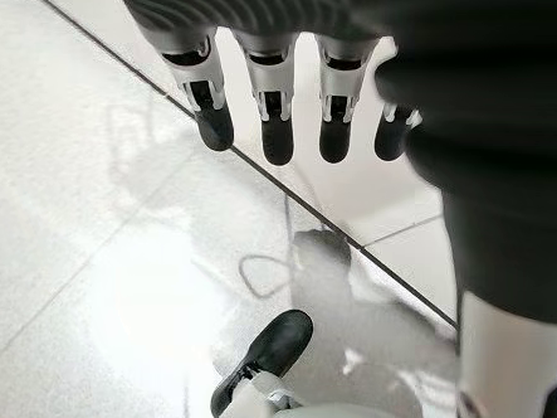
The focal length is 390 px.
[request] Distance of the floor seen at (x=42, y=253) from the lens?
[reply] About 23.9 inches
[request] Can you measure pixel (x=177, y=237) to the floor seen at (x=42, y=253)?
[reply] About 7.0 inches
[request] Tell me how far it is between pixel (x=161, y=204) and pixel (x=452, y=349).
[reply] About 20.5 inches
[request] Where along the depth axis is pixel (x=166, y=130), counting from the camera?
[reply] About 25.5 inches
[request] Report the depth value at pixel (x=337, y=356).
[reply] About 23.9 inches
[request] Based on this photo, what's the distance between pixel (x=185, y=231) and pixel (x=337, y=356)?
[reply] About 12.1 inches
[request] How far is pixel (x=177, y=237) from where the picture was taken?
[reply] About 24.5 inches
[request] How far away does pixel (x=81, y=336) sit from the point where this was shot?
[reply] About 23.2 inches
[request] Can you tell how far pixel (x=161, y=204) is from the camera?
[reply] About 24.8 inches
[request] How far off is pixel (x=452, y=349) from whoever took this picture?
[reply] About 24.8 inches
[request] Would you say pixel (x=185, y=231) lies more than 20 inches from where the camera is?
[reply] Yes
